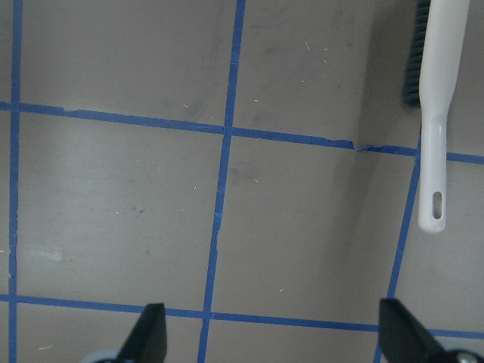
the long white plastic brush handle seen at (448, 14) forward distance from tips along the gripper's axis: 21.1cm
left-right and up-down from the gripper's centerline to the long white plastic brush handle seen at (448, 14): 19.0cm to the right, then 20.4cm up
